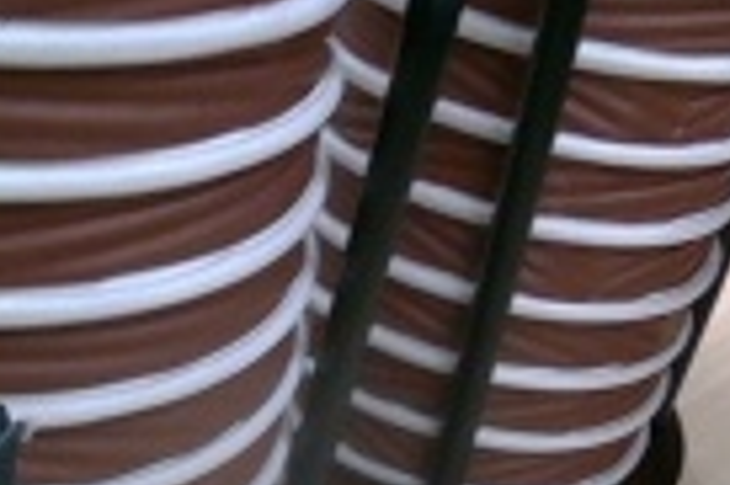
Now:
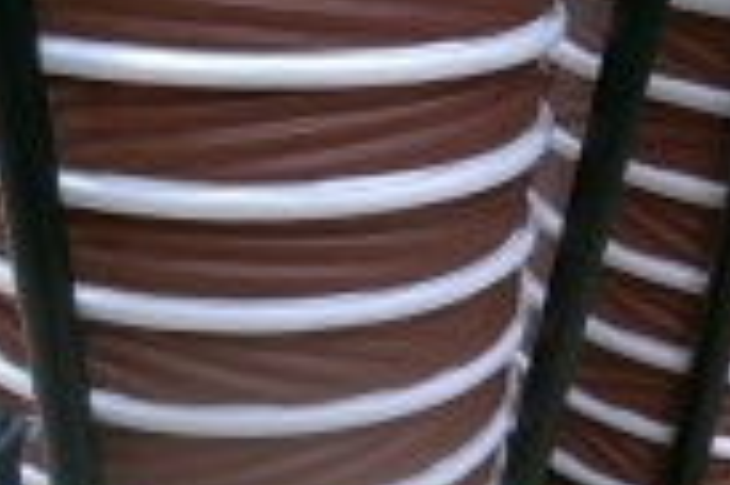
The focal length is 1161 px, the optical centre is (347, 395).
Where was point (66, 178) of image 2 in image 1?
out of view
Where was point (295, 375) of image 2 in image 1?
[81, 459]
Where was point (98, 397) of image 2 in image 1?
out of view
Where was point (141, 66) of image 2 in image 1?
out of view
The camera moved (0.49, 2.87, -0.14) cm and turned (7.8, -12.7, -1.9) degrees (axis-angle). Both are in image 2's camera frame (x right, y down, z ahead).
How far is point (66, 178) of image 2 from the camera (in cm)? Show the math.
Same point in image 1: out of view, so can't triangulate
Depth by eye ~ 12.9 cm
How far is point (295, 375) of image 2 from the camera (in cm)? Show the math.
Same point in image 1: (81, 459)
Lens distortion: small
Without the rotation = (81, 459) rotated by (-7.8, 12.7, 1.9) degrees = (336, 612)
Parallax in y = 612 - 375 = 237 px
Pixels from centre = 612 - 395 = 217 px
Depth = (focal length * move down - pixels from centre * move ahead) / parallax = (1161 * 2.87 - 217 * (-0.14)) / 237 = (3332.07 - (-30.38)) / 237 = 3362.45 / 237 = 14.2 cm
